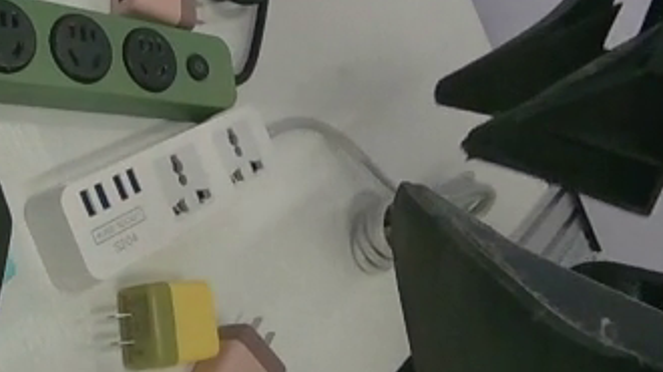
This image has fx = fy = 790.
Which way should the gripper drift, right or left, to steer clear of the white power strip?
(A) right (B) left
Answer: (A) right
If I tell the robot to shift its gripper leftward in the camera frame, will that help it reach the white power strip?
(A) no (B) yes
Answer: (B) yes
